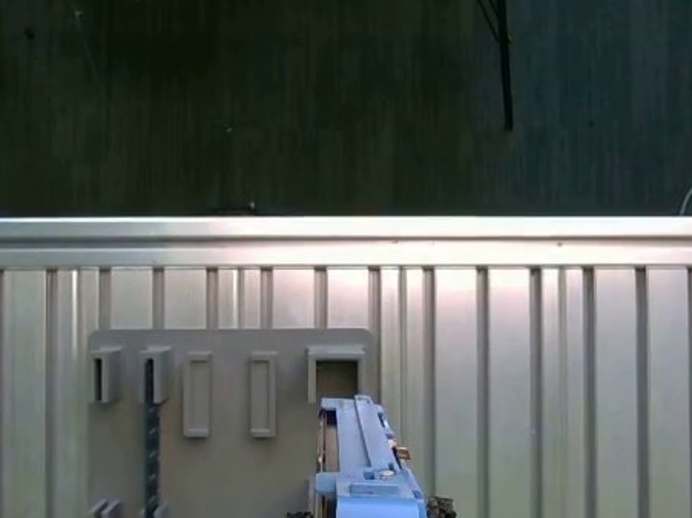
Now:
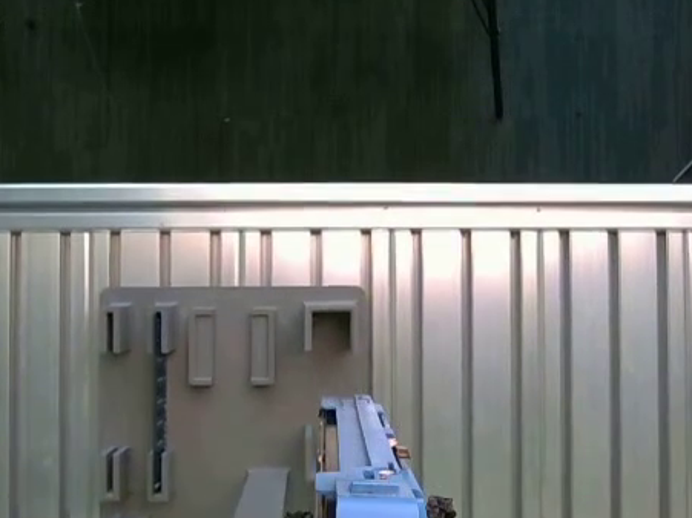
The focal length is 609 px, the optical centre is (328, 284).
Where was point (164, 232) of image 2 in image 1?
[158, 269]
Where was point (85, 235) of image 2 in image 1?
[72, 273]
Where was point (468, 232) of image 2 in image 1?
[485, 269]
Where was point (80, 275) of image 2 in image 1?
[67, 316]
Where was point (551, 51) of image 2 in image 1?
[563, 58]
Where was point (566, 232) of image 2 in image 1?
[591, 269]
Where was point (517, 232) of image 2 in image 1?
[538, 269]
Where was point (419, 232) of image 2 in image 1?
[432, 269]
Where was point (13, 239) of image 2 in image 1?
out of view
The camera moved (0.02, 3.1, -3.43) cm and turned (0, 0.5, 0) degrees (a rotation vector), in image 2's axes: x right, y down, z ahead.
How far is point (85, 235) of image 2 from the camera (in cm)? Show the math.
Match in image 1: (72, 273)
Lens distortion: small
With the camera's turn undone = (72, 273) rotated by (0, -0.5, 0) degrees = (66, 273)
Parallax in y = 273 - 235 = 38 px
Pixels from centre = 273 - 284 = -11 px
Depth = (focal length × move down - pixels from centre × move ahead) / parallax = (609 × 3.1 - (-11) × (-3.43)) / 38 = (1887.9 - 37.73) / 38 = 1850.17 / 38 = 48.7 cm
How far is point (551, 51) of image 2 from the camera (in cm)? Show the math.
Match in image 1: (563, 58)
Lens distortion: small
With the camera's turn undone = (563, 58) rotated by (0, -0.5, 0) degrees = (557, 59)
Parallax in y = 59 - 51 = 8 px, too small to triangulate
Depth ≈ 131.3 cm
